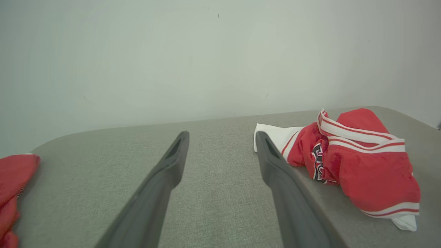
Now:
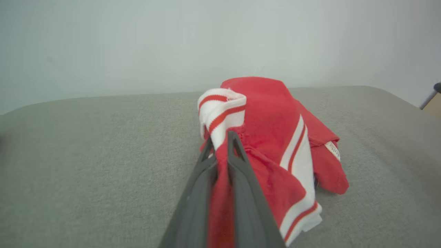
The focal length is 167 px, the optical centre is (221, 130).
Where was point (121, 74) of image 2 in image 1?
[141, 107]
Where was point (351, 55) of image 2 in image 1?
[355, 77]
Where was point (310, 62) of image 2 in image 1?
[314, 86]
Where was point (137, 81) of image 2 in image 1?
[155, 111]
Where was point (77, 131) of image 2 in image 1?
[103, 156]
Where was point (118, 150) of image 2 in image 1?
[135, 172]
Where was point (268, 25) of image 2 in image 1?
[269, 57]
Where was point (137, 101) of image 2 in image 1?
[154, 129]
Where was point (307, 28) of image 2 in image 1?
[307, 57]
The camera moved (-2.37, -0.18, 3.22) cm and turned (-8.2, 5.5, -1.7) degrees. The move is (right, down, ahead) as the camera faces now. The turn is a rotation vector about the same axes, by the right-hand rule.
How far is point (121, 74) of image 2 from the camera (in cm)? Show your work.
Match in image 1: (141, 107)
Lens distortion: small
Corrected for the turn = (141, 107) rotated by (8.2, -5.5, 1.7) degrees = (118, 77)
Parallax in x = 118 - 121 = -3 px, too small to triangulate
Depth ~ 44.4 cm
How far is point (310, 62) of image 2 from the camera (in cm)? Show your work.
Match in image 1: (314, 86)
Lens distortion: small
Corrected for the turn = (314, 86) rotated by (8.2, -5.5, 1.7) degrees = (299, 65)
Parallax in x = 299 - 310 = -11 px
Pixels from centre = 299 - 221 = 78 px
Depth = (focal length * move right - pixels from centre * move ahead) / parallax = (167 * (-2.37) - 78 * 3.22) / (-11) = (-395.79 - 251.16) / (-11) = -646.95 / (-11) = 58.8 cm
